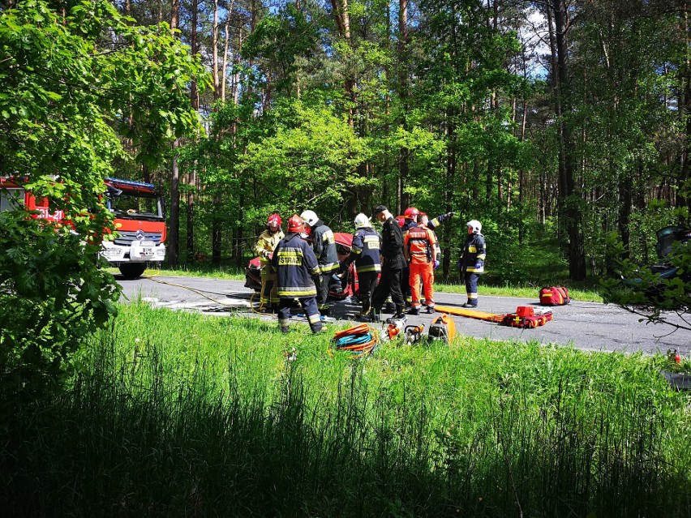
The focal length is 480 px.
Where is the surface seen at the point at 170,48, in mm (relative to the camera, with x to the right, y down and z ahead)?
(-1603, -1933, 4445)

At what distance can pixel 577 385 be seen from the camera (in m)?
4.85

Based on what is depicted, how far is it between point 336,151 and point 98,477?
15568 millimetres

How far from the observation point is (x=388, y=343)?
643cm

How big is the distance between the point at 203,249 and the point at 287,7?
15768 mm

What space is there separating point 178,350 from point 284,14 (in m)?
20.3

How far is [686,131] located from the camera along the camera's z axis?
56.1 feet

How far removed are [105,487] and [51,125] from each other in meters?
3.67

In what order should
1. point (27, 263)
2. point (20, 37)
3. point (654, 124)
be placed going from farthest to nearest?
point (654, 124) → point (20, 37) → point (27, 263)

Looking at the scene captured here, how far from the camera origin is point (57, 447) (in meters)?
2.97

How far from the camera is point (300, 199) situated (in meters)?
18.9

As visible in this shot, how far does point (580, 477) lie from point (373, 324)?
5.66 meters

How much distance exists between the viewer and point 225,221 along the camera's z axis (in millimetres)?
22672

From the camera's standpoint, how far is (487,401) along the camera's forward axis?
4359mm

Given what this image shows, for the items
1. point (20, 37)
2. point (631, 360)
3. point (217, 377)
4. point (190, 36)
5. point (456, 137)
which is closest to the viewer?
point (20, 37)

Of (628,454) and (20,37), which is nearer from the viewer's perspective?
(628,454)

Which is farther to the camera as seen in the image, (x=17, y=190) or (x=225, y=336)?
(x=225, y=336)

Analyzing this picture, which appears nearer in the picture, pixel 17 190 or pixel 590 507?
pixel 590 507

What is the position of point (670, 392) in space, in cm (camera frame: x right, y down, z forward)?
(308, 127, 459)

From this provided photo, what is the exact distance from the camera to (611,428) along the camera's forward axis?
13.0 ft

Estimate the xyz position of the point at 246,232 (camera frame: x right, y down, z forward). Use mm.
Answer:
(-4303, -1169, 21172)

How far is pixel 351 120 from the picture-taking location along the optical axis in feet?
65.6

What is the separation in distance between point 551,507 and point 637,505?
436mm
